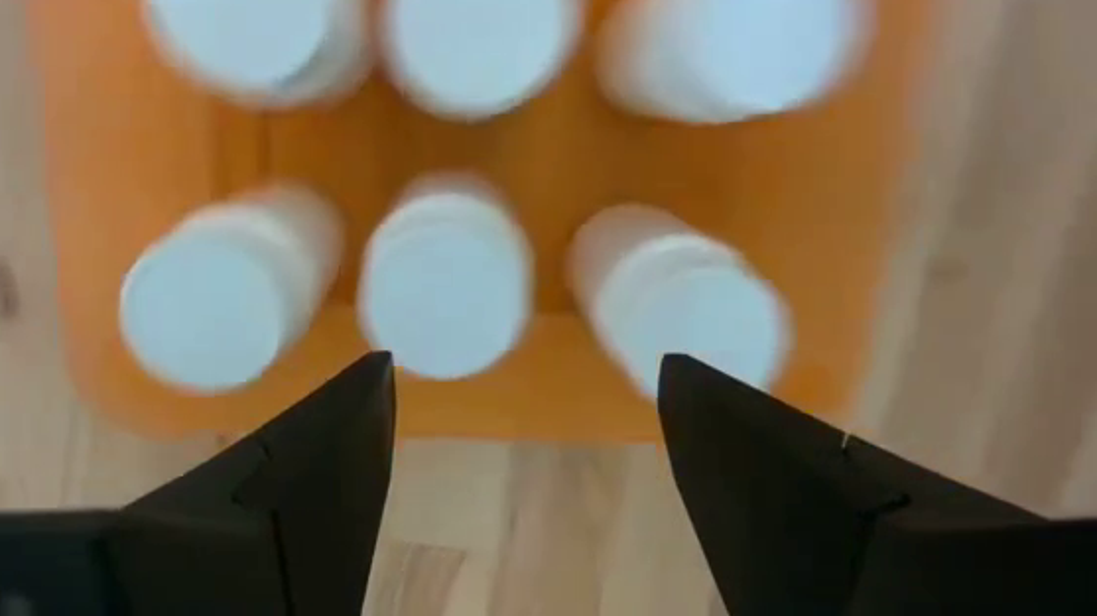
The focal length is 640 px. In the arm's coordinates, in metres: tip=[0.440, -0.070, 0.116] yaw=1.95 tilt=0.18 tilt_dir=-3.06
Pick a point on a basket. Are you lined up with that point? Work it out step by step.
Basket: pixel (95, 205)
Going straight down, the gripper lands at: (508, 324)
Error right in the image ≈ -0.133 m
Error up in the image ≈ 0.023 m
Image right, in the arm's axes = (cos(yaw), sin(yaw)) = (cos(1.95), sin(1.95)) = (-0.370, 0.929)
Image up, in the arm's axes = (-sin(yaw), cos(yaw)) = (-0.929, -0.370)
Move = error right × image right + error up × image up = -0.133 × (-0.370, 0.929) + 0.023 × (-0.929, -0.370) = (0.028, -0.132) m
New position = tip + move = (0.440, -0.070) + (0.028, -0.132) = (0.468, -0.202) m
Length of the move = √(0.028² + (-0.132)²) = 0.135 m
Lined up (within 0.02 m)? 0.135 ≥ 0.02, so no
